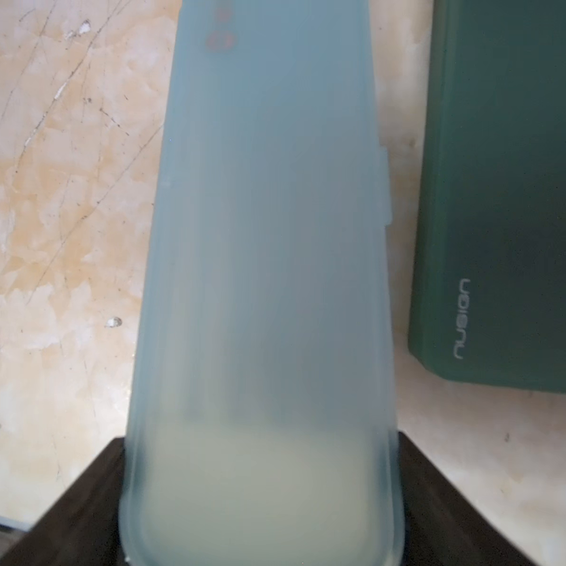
How far must I push the gripper forward so the fingertips line up with the labelled case at 549,81?
6.7 centimeters

side-to-side offset of the labelled case at 549,81 from fingertips
right by 10.3 centimeters

To aim straight at the labelled case at 549,81, how far up or down in the gripper's own frame should the gripper travel?
up by 9.6 centimeters

